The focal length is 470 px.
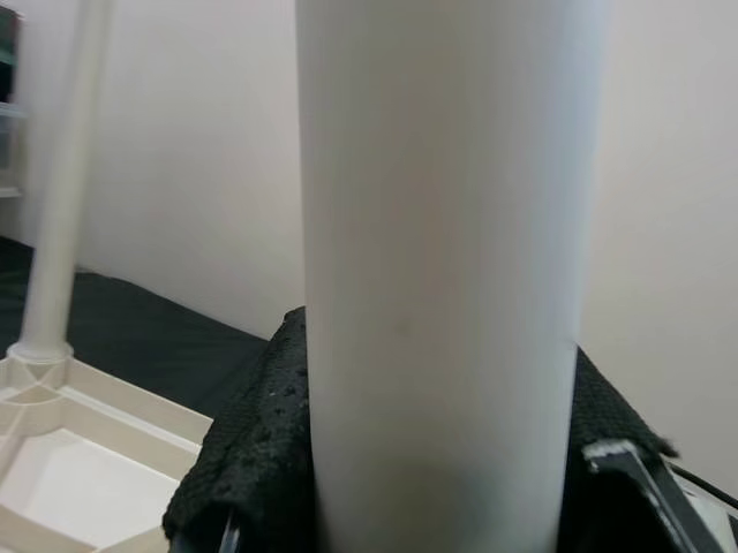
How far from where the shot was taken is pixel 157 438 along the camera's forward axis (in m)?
0.45

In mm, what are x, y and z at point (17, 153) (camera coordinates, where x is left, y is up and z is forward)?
(599, 209, 777)

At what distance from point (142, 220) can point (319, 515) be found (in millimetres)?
825

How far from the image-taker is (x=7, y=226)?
0.81 m

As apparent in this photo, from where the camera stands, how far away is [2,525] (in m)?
0.34

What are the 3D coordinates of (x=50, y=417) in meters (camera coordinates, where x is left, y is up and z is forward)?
(0.311, -0.133, 0.444)

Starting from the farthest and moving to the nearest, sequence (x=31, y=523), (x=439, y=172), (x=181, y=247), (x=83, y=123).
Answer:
(x=181, y=247) > (x=83, y=123) > (x=31, y=523) > (x=439, y=172)

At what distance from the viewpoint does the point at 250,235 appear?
0.76m

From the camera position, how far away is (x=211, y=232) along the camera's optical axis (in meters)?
0.77

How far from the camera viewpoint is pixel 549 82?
2.13 inches

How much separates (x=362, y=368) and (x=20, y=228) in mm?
976

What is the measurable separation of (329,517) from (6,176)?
957 mm

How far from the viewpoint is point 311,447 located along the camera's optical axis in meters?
0.06

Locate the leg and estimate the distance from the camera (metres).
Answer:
[439,288], 0.056 metres

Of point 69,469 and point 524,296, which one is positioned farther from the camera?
point 69,469

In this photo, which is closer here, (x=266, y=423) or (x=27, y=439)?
(x=266, y=423)

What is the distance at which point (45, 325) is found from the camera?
461 millimetres

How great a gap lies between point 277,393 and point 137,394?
19.19 inches
